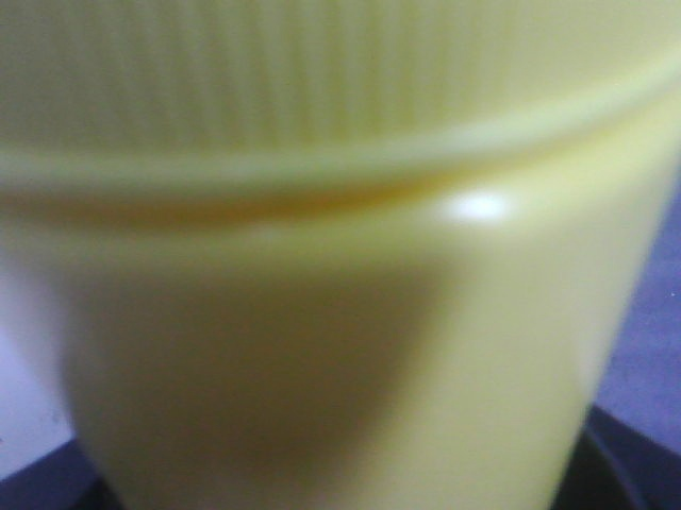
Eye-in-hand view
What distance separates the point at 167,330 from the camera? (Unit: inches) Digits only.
2.8
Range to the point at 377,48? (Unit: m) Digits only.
0.257
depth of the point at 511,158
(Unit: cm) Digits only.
23.6
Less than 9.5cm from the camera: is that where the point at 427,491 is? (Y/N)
Y.
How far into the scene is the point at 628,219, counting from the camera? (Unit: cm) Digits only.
30.5
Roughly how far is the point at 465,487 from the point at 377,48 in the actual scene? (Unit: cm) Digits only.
22.9
